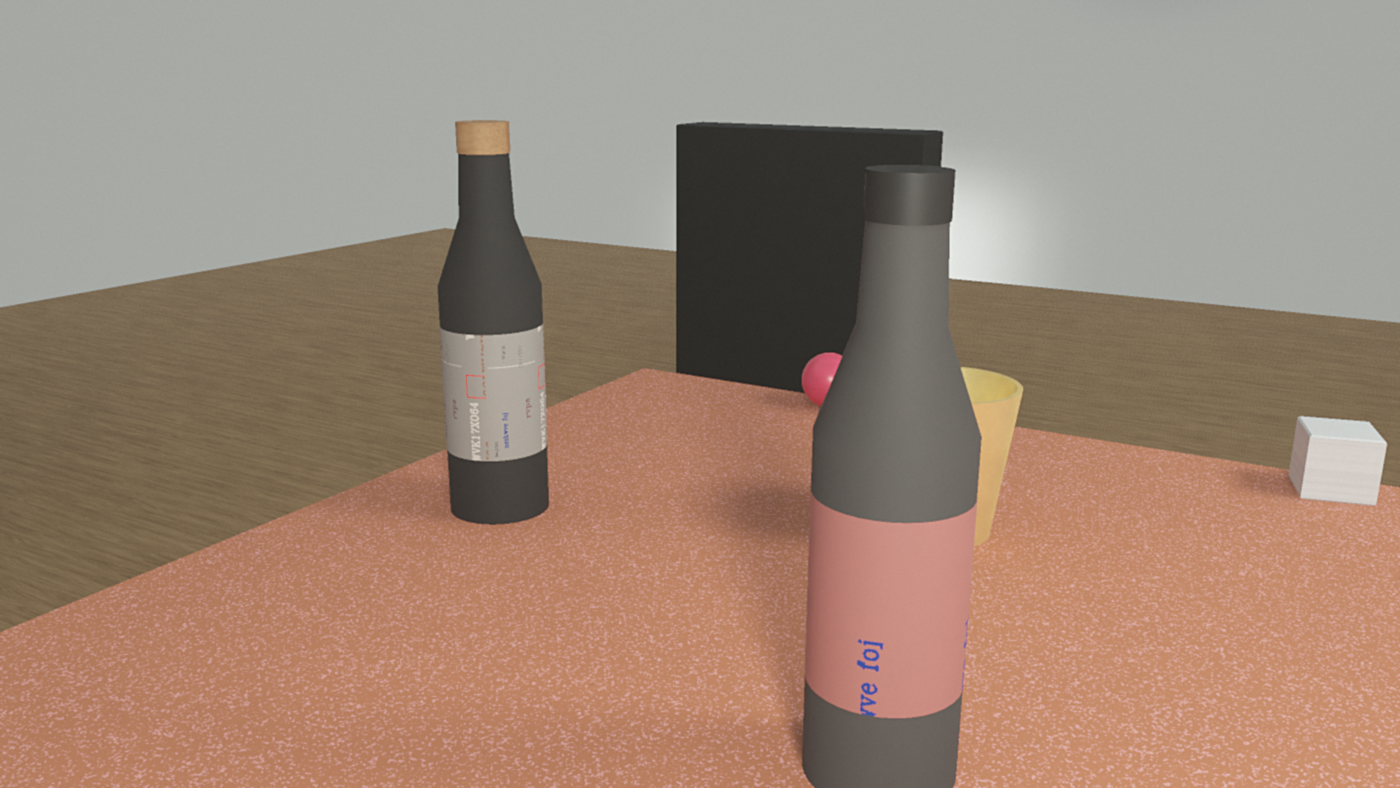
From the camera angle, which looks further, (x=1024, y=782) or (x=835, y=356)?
(x=835, y=356)

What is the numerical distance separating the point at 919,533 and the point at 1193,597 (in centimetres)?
27.7

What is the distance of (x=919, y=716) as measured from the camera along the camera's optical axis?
0.42 m

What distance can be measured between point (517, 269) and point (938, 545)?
1.120 ft

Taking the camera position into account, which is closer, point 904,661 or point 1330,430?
point 904,661

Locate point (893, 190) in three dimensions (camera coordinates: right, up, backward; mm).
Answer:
(63, 67, -382)

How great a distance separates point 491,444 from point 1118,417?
114.59 inches

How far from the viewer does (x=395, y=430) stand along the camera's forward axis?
314.2 centimetres

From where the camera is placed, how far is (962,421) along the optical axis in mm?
399

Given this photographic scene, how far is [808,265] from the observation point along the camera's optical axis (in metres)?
3.12

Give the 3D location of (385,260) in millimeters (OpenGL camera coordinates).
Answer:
(-1539, 653, -5711)

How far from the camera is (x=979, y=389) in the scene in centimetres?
68.9

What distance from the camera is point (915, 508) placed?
395 mm

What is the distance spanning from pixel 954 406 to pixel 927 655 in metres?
0.09

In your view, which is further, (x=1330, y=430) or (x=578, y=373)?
(x=578, y=373)

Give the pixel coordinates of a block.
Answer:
(1337, 460)

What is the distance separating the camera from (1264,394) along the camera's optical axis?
3.51 m

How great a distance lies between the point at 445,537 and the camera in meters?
0.67
